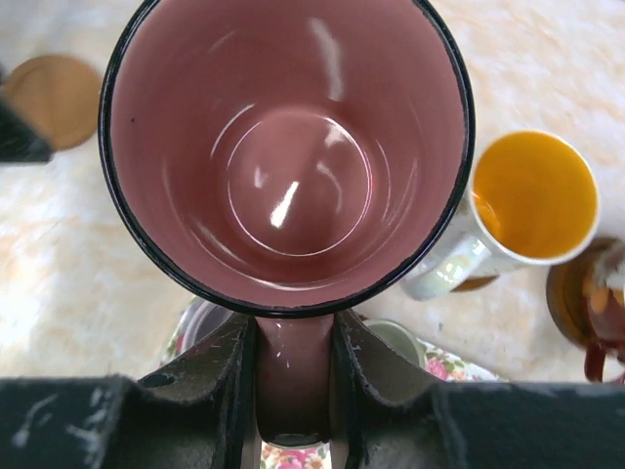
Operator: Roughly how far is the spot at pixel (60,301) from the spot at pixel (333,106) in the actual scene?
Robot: 31.6 cm
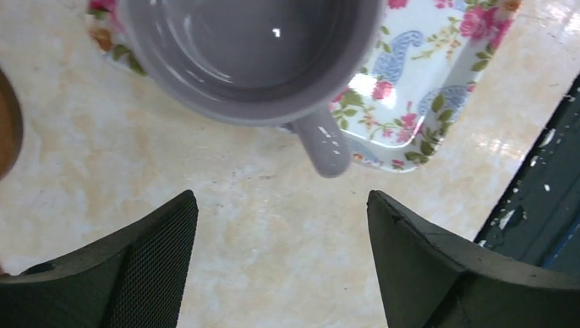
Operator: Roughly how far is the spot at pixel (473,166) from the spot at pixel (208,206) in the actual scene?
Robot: 18.6 cm
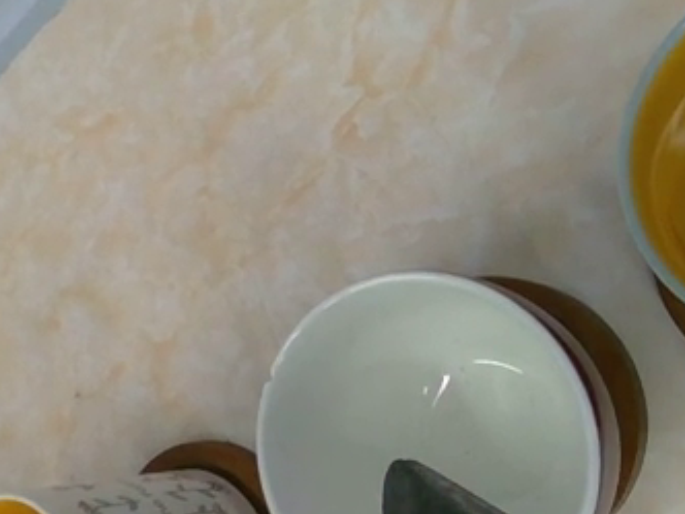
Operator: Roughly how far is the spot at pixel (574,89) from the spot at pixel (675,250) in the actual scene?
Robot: 15.0 cm
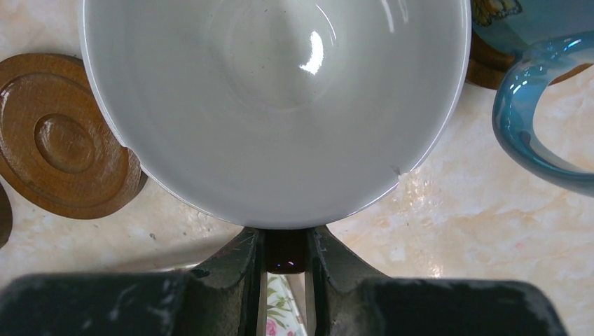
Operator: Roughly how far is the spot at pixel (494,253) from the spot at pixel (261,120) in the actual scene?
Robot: 18.6 cm
